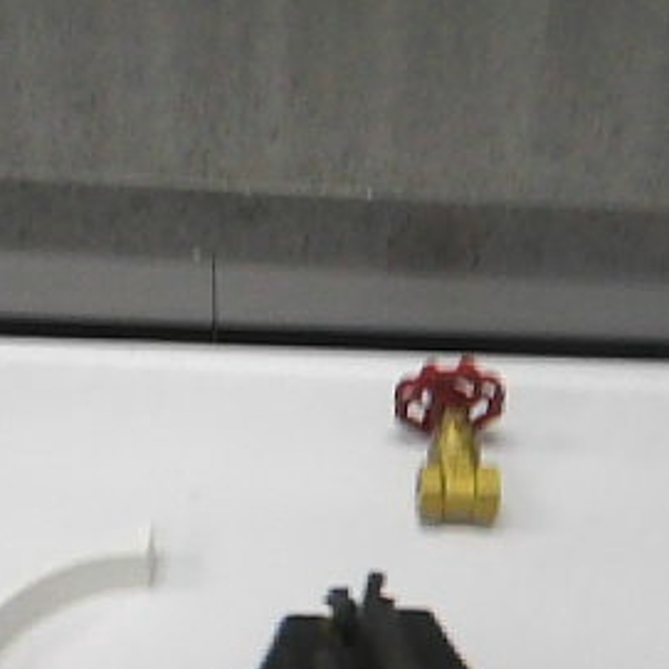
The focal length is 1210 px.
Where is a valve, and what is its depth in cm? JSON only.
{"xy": [443, 401], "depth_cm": 54.4}
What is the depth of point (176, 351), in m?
0.61
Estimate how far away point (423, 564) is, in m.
0.50
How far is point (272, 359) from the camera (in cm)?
61.1
